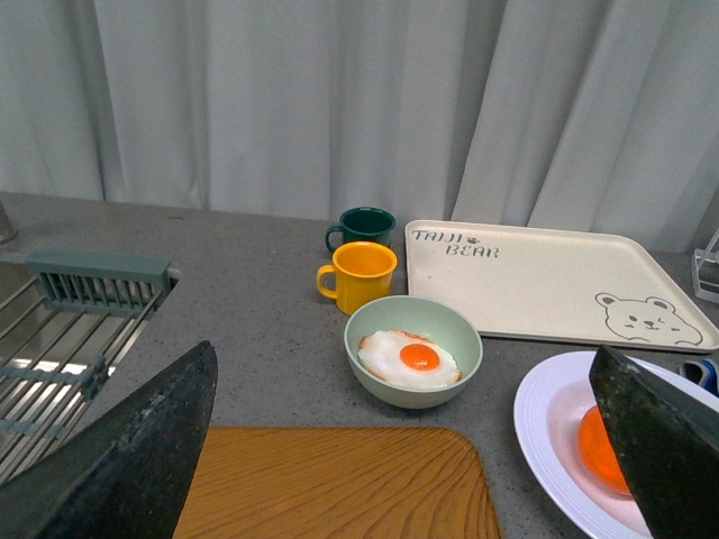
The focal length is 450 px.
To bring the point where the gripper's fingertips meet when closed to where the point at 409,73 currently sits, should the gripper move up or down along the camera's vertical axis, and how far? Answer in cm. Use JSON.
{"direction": "up", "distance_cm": 29.6}

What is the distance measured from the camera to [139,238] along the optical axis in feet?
2.267

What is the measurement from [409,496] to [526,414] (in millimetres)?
131

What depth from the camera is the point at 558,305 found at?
0.588 meters

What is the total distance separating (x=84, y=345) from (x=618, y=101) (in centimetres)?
78.6

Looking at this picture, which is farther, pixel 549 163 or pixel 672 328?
pixel 549 163

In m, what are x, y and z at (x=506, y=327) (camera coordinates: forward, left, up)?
(0.547, -0.180, -0.063)

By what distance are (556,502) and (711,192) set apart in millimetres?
592

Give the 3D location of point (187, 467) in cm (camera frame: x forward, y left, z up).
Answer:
(8.6, 3.3, -3.7)

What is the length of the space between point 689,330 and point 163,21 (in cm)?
80.8

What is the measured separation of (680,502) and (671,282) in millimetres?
689

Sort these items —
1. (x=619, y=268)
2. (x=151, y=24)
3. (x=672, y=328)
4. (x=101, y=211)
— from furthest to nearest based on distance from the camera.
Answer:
(x=101, y=211)
(x=619, y=268)
(x=151, y=24)
(x=672, y=328)

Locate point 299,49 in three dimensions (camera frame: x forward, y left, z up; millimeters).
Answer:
(611, 81, 310)

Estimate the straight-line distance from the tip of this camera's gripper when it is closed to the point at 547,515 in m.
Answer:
0.338

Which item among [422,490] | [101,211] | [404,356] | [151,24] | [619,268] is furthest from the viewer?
[101,211]

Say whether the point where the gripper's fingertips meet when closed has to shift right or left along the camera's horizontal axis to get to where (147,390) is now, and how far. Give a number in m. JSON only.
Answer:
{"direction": "left", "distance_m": 0.048}

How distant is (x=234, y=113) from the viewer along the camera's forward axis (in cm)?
67.0

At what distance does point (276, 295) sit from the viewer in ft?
1.898

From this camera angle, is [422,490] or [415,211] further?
[415,211]

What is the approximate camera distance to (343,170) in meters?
0.713

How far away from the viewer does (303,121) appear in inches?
26.18

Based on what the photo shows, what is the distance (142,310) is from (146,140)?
0.274 metres

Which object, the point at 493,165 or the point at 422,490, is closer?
the point at 422,490

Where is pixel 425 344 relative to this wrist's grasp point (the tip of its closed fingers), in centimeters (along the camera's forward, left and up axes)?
(38.0, -6.1, -5.5)

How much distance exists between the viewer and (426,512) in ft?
1.110

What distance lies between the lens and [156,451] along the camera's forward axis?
75mm

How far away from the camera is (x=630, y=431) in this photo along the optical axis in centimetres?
8.6
